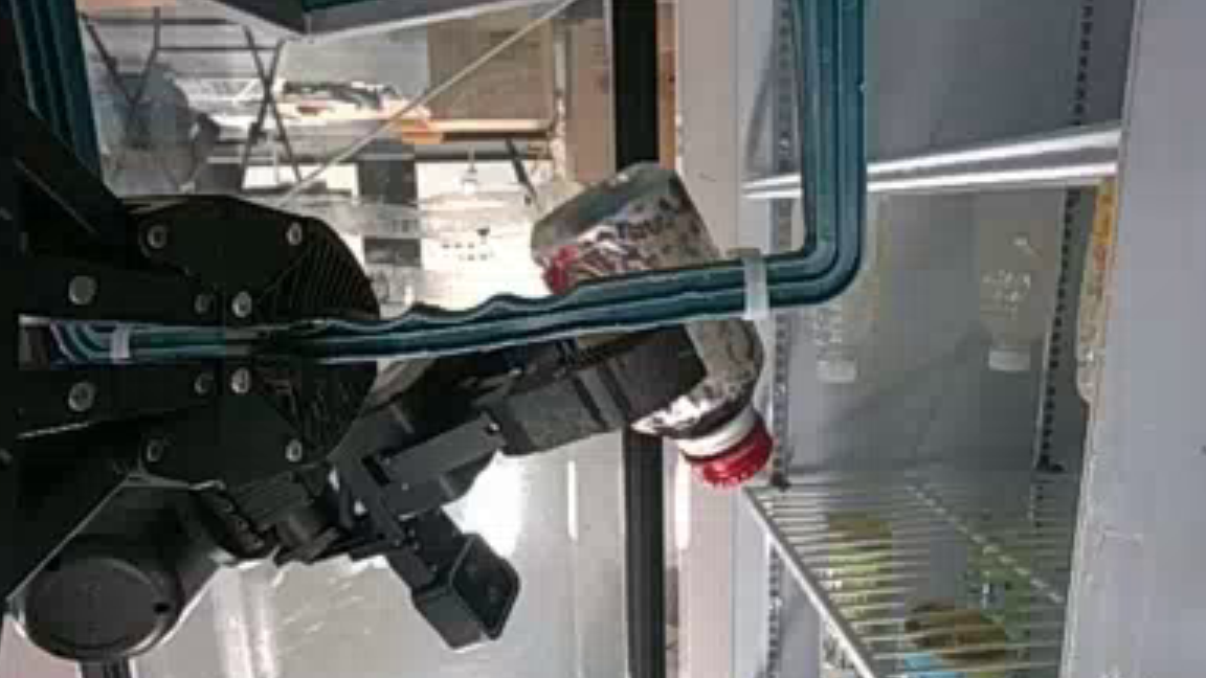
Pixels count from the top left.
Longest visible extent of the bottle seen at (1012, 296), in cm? 12.3
